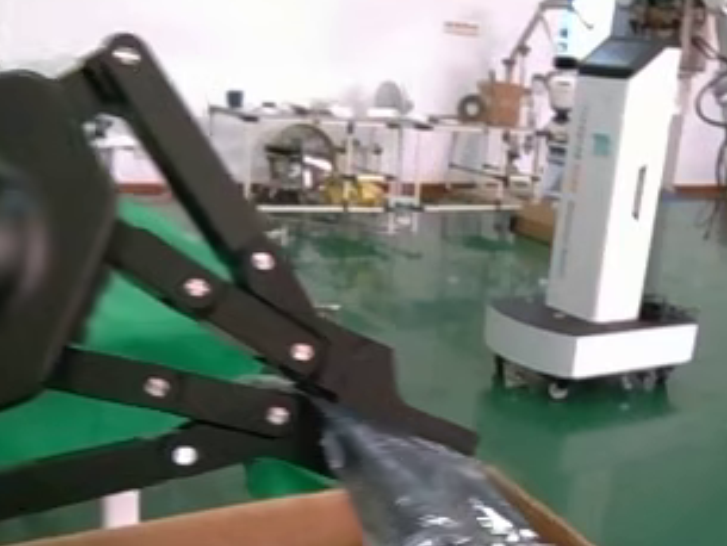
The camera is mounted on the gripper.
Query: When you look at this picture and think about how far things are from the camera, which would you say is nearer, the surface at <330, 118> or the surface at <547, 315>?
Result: surface at <547, 315>
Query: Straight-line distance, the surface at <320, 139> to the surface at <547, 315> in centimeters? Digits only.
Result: 284
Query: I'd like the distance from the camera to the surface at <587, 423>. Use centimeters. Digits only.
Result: 292
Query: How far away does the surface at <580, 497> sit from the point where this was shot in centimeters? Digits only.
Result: 241
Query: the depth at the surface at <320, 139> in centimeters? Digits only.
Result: 568
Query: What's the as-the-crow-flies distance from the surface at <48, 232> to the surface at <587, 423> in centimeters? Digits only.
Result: 288
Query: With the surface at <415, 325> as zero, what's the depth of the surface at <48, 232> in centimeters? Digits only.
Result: -366
